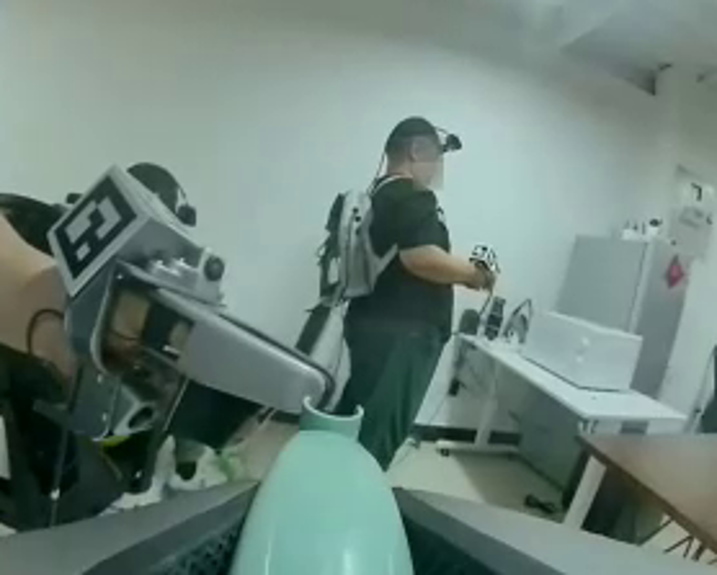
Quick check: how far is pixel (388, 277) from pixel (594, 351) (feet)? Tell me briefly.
The actual distance between pixel (388, 277) and pixel (594, 351) is close to 3.5 feet.
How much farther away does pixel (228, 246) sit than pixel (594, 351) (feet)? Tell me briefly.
From the viewpoint, pixel (228, 246) is farther than pixel (594, 351) by approximately 2.3 feet.
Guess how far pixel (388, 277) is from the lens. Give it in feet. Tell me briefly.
In this image, the depth of pixel (388, 277) is roughly 5.0 feet.
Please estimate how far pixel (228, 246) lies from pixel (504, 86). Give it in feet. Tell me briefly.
The segment joining pixel (228, 246) and pixel (504, 86) has a length of 7.3 feet.
